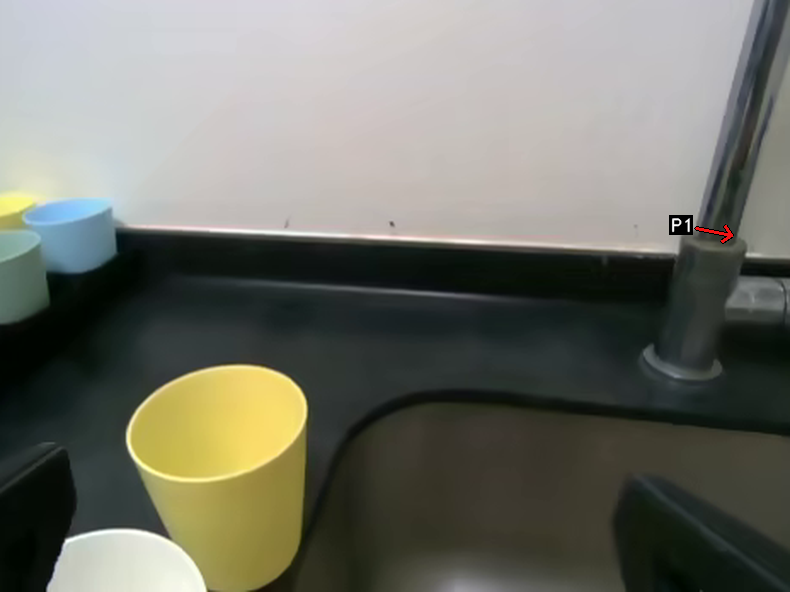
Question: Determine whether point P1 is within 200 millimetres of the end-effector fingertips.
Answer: no

